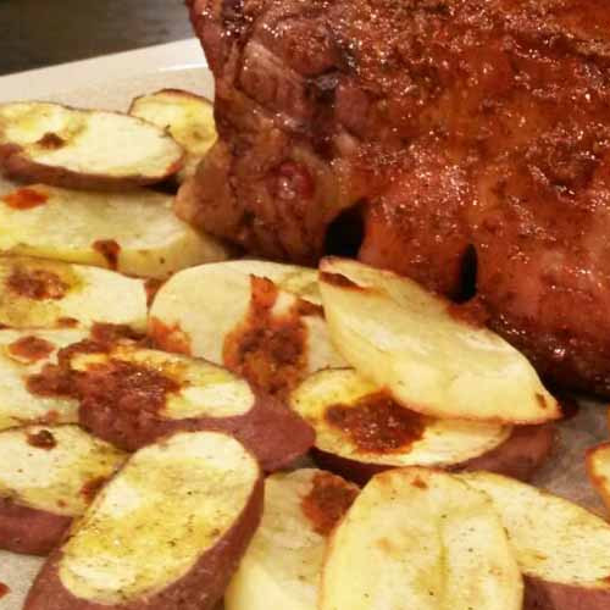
Okay, and how long is the potato slice with white flesh at (x=181, y=403) in inches? Answer: ~2.6 inches
How far is the roasted potato wedge at (x=405, y=432) from where the picture was taken in inches? Answer: ~20.7 inches
If you measured the golden brown potato slice at (x=427, y=348) with a tape, what would you get along its longest side in inches? Answer: ~2.9 inches
Please determine how far apart the potato slice with white flesh at (x=181, y=403) and the golden brown potato slice at (x=427, y=348) are. Answer in inches. Answer: ~2.8 inches
the depth at the potato slice with white flesh at (x=181, y=403) in inches? Answer: ~20.5 inches
